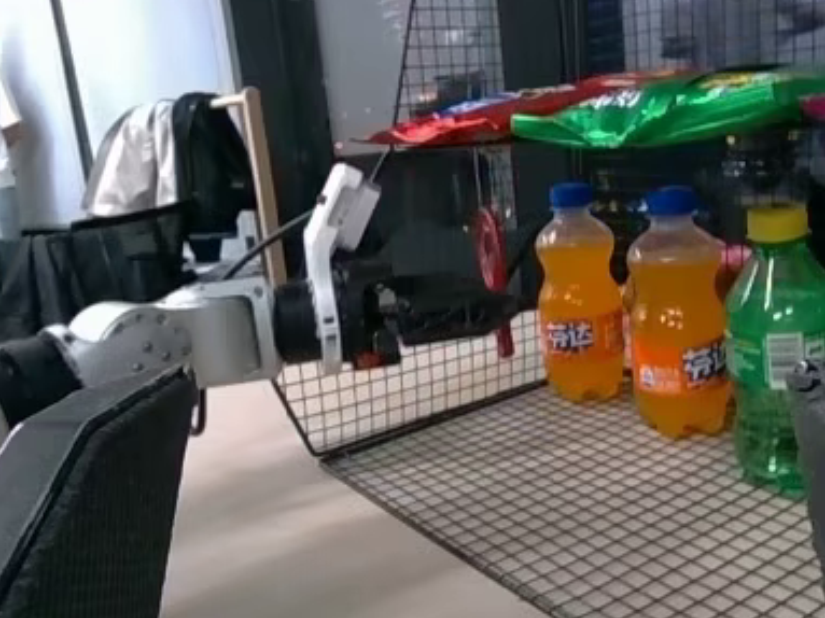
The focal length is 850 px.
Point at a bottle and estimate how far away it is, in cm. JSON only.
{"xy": [681, 386], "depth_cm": 52.5}
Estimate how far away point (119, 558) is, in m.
0.077
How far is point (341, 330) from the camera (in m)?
0.473
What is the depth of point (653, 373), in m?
0.534
